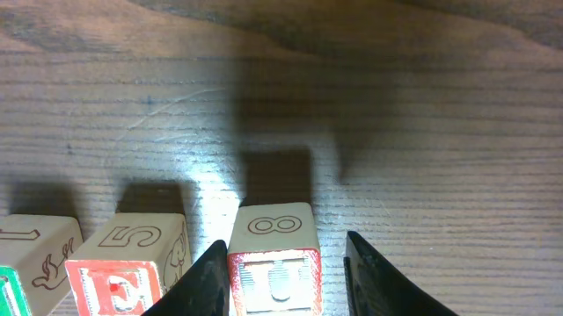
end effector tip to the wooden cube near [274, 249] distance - 0.6 centimetres
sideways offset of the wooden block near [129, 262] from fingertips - 4.8 centimetres to the left
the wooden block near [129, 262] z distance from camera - 9.1 centimetres
